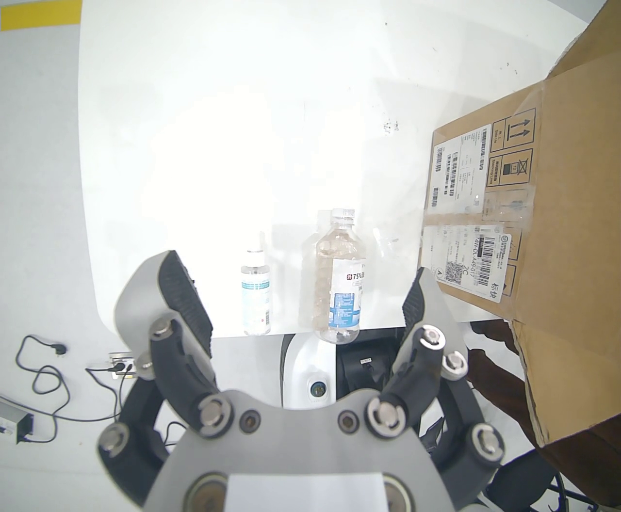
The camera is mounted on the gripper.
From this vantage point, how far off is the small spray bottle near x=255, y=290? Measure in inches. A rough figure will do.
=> 12
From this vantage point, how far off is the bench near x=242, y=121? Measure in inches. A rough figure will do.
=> 12
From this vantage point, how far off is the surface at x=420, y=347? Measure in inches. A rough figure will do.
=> 3
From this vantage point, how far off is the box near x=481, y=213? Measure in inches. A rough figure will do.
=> 10
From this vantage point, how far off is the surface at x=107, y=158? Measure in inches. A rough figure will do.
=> 11
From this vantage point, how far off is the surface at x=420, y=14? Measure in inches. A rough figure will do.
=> 12
